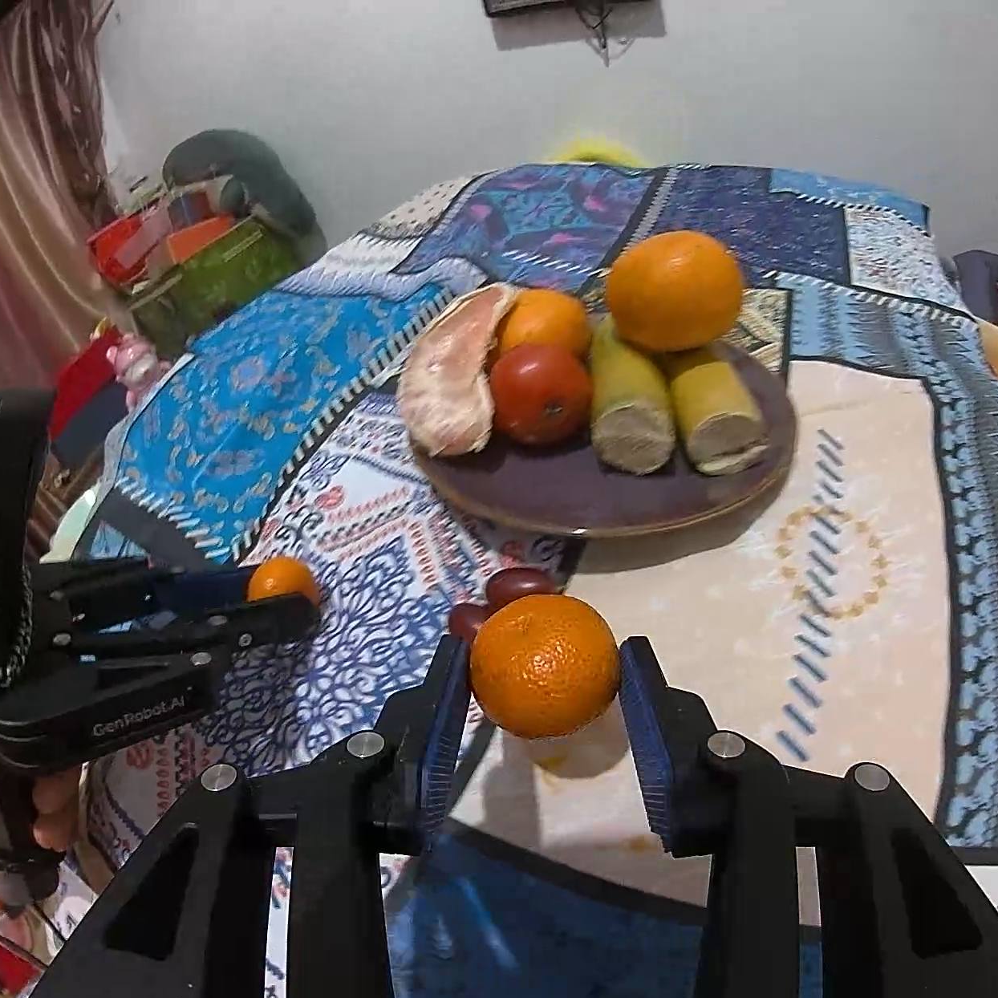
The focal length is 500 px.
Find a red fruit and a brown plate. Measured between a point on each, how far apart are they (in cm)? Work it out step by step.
Red fruit: pixel (543, 389), depth ≈ 21.0 cm
Brown plate: pixel (561, 490), depth ≈ 21.4 cm
Offset across the image ≈ 4.5 cm
Depth offset = 21.4 − 21.0 = 0.4 cm
Straight-line distance = √(offset across the image² + depth offset²) = √(4.5² + 0.4²) = 4.5 cm
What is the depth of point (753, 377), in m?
0.236
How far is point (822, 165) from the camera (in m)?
0.833
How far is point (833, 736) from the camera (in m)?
0.140
